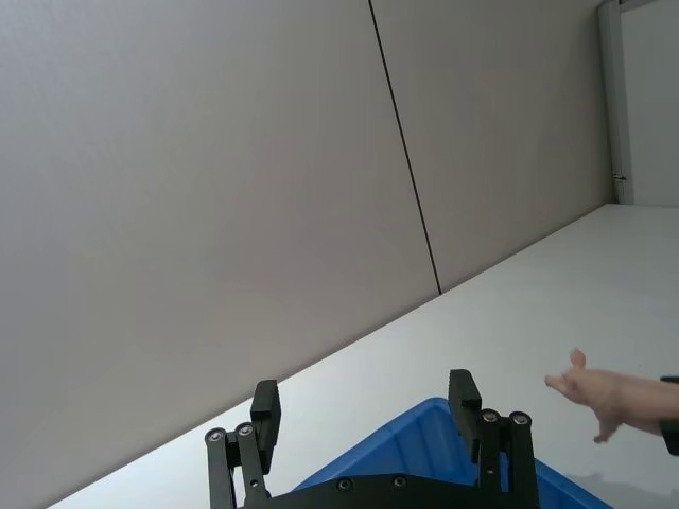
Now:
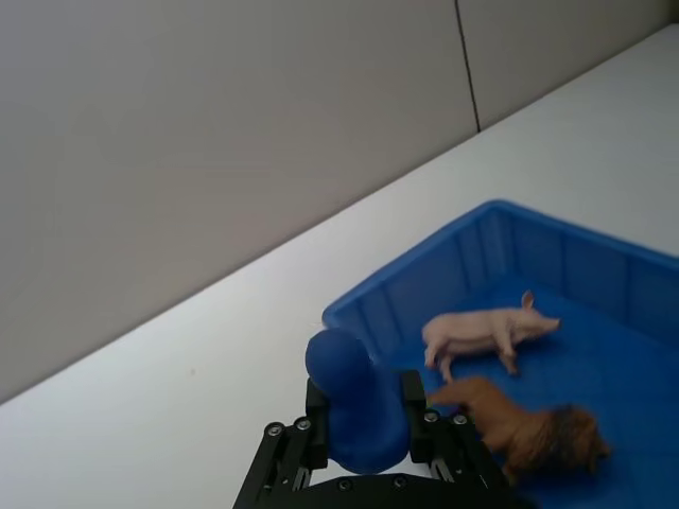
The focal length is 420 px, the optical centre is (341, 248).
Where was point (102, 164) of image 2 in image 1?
[56, 327]
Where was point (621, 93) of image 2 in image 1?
[566, 268]
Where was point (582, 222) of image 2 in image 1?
[530, 412]
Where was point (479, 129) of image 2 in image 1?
[439, 291]
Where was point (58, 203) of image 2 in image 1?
out of view
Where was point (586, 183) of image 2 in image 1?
[534, 366]
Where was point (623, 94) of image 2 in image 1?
[568, 269]
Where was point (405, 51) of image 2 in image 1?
[367, 224]
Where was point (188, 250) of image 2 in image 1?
[133, 413]
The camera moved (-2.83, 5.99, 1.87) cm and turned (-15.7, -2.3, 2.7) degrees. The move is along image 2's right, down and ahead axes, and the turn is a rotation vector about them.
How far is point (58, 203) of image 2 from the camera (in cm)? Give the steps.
Same point in image 1: out of view, so can't triangulate
Estimated depth ~ 41.4 cm
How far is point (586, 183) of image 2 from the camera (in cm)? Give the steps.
Same point in image 1: (534, 366)
Lens distortion: small
Corrected for the turn = (534, 366) rotated by (15.7, 2.3, -2.7) degrees = (550, 240)
Parallax in y = 240 - 183 = 57 px
Pixels from centre = 240 - 248 = -8 px
Depth = (focal length * move down - pixels from centre * move ahead) / parallax = (420 * 5.99 - (-8) * 1.87) / 57 = (2515.8 - (-14.96)) / 57 = 2530.76 / 57 = 44.4 cm
